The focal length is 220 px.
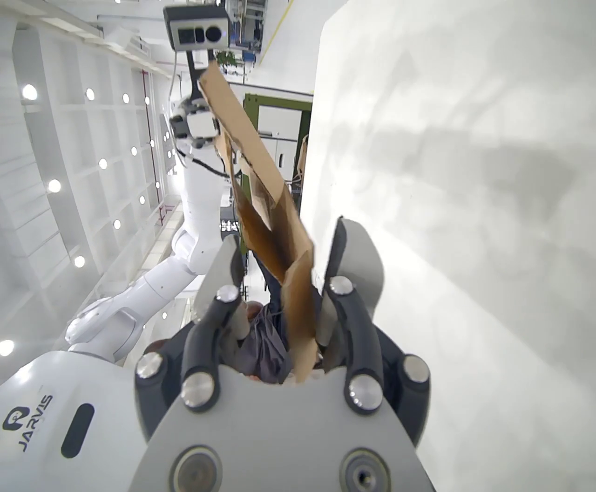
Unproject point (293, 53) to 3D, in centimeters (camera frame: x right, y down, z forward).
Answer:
(0.6, -217.8, 262.0)

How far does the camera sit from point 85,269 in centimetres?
417.3

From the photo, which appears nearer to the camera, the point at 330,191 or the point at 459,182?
the point at 459,182

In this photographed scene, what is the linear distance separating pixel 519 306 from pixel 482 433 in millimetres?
134

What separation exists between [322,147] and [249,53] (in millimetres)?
5307

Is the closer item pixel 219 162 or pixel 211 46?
pixel 211 46

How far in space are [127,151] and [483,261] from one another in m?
7.064

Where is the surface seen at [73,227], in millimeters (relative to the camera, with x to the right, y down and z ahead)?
(-4235, -59, 3990)

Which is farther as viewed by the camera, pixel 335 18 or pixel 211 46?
pixel 335 18

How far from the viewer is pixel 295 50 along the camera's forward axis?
8.286 ft

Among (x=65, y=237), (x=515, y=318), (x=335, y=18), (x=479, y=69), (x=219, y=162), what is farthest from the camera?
(x=65, y=237)

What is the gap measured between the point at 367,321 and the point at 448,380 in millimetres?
246

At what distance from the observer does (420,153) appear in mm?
257

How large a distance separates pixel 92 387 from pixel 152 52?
752.8 cm

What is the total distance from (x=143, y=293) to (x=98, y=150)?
5.838 m

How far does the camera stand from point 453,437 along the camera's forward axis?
0.689 ft

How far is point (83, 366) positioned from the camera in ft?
1.084

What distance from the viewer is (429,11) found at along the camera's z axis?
0.226 meters

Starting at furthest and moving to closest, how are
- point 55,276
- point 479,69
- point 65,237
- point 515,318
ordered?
point 65,237 → point 55,276 → point 479,69 → point 515,318

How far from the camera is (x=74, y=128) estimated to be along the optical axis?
3.851 m

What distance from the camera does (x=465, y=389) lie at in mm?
202

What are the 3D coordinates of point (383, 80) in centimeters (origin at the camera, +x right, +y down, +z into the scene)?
(13.4, -22.1, 31.3)

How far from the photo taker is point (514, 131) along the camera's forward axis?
0.161m
